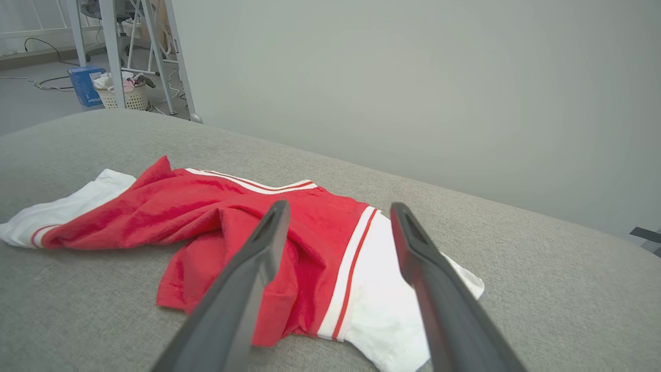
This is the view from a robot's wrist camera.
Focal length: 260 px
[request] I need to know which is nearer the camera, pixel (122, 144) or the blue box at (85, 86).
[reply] pixel (122, 144)
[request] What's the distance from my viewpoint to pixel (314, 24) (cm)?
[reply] about 51.7 centimeters
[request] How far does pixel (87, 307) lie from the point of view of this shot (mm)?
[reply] about 186 millimeters
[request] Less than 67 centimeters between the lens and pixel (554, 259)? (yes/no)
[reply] yes
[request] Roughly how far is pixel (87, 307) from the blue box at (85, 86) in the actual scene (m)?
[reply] about 1.808 meters
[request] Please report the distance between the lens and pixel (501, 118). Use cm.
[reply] about 46.6 centimeters
